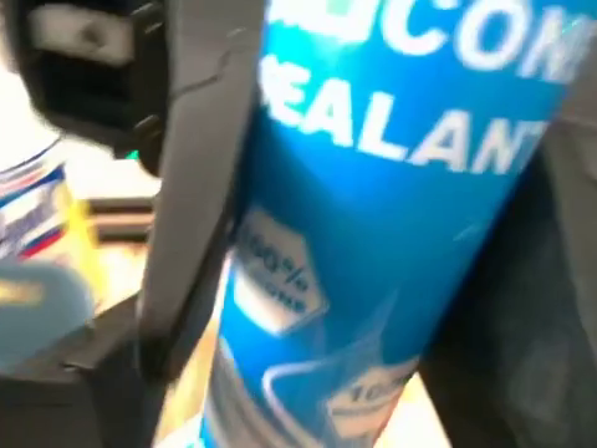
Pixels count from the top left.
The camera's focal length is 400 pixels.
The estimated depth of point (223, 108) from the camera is 6.0 cm.
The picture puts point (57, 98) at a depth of 10.7 cm.
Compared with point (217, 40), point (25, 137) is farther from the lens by 20.2 cm.
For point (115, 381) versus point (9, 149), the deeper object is point (9, 149).
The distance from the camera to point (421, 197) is 5.7 cm.
